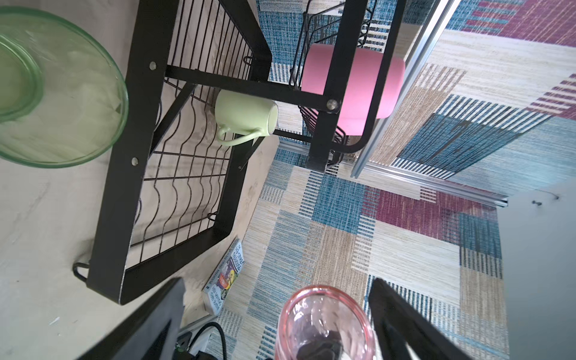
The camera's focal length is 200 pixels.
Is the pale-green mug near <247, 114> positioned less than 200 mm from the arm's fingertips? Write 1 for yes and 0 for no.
0
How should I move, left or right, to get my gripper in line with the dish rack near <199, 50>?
Left, no doubt.
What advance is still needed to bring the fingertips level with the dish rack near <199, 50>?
311 mm more.
